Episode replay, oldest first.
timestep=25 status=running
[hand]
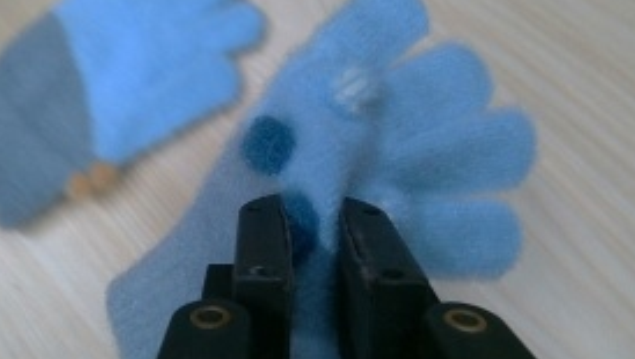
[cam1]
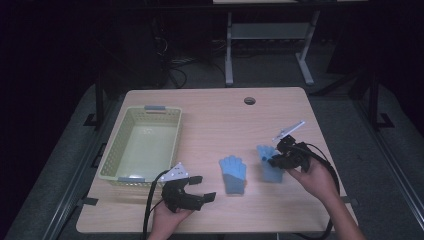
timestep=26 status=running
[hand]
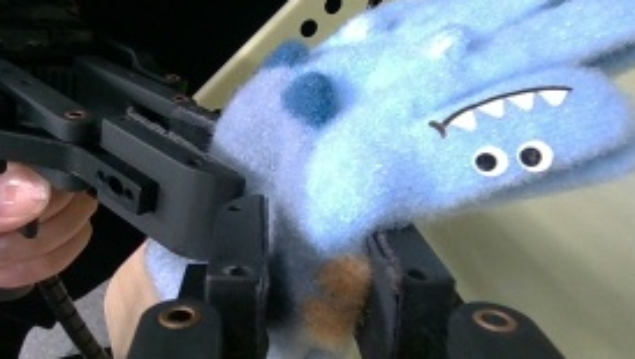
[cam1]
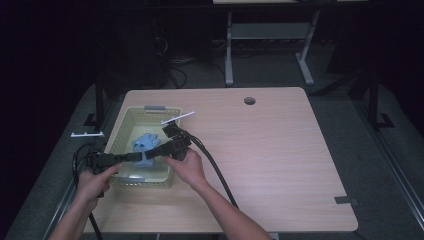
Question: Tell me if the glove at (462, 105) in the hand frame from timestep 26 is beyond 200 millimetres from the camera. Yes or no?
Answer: No

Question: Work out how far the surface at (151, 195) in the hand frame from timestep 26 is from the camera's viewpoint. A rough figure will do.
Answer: Somewhere near 114 millimetres.

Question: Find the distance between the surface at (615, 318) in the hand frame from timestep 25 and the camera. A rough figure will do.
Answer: Roughly 188 millimetres from the viewpoint.

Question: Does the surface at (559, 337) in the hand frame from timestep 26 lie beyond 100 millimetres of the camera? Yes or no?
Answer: Yes

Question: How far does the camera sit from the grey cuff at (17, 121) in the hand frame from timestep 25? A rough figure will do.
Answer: Approximately 173 millimetres.

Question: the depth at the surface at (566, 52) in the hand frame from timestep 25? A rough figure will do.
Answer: Estimated at 213 millimetres.

